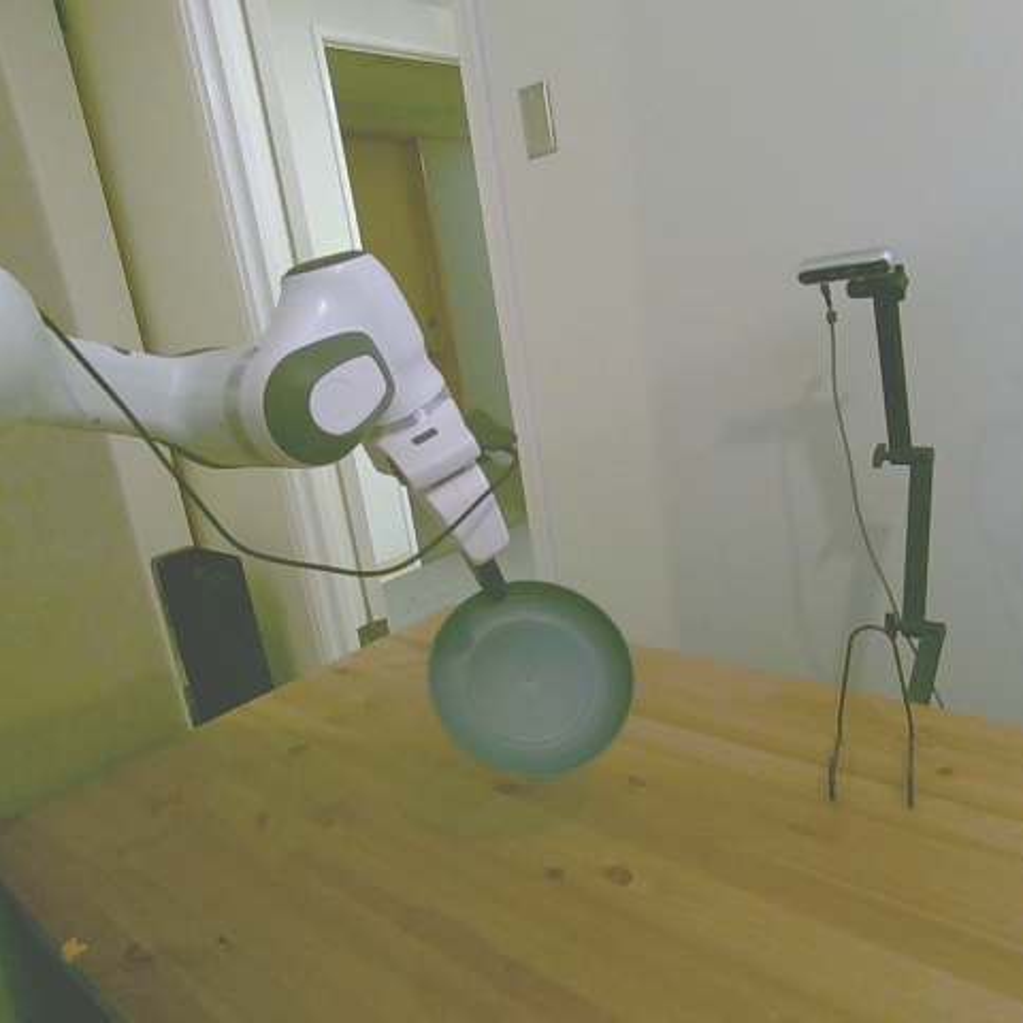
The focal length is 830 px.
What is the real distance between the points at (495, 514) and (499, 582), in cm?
14.8
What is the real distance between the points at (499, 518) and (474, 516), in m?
0.022
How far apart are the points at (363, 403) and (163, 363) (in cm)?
15.9
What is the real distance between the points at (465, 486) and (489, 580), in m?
0.160
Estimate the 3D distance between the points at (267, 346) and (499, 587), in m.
0.323
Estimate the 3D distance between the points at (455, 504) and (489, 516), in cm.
3.1
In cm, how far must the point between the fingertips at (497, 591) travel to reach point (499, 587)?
1.3
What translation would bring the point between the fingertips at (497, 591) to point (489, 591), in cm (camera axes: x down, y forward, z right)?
-0.1, -1.5, -0.7
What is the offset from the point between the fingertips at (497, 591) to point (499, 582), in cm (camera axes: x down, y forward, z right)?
-1.0, -1.4, 0.3
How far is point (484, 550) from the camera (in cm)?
68.1
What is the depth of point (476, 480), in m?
0.666
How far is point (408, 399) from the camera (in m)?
0.668
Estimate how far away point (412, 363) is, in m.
0.664
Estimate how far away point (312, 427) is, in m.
0.583
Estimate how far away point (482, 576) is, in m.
0.792
